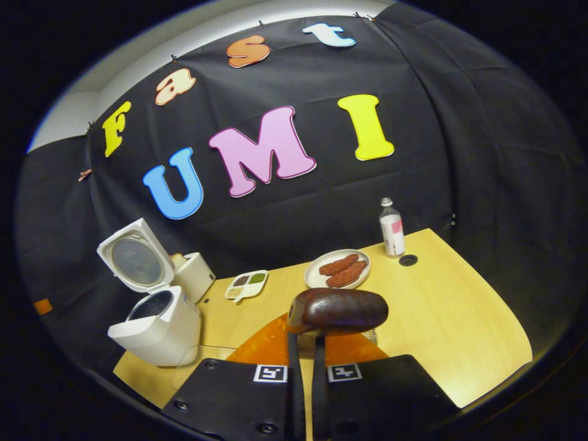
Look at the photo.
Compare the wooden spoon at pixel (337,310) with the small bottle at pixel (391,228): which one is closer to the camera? The wooden spoon.
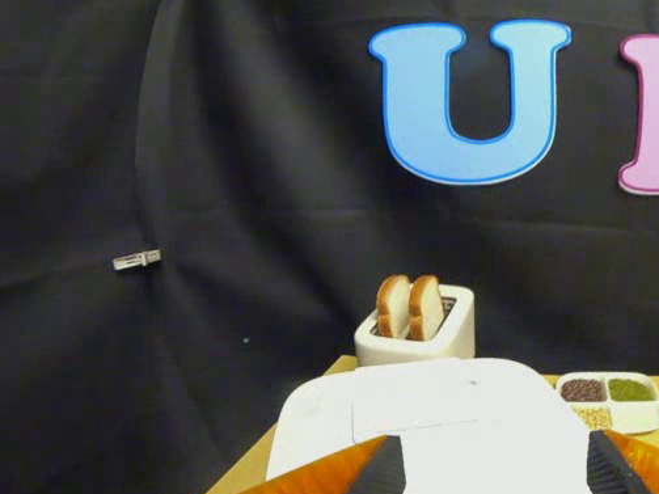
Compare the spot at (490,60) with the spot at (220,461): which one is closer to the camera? The spot at (490,60).
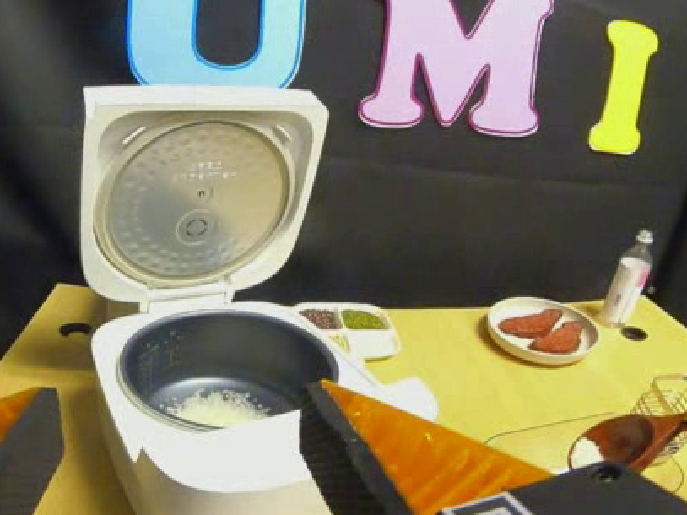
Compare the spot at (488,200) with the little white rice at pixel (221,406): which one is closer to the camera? The little white rice at pixel (221,406).
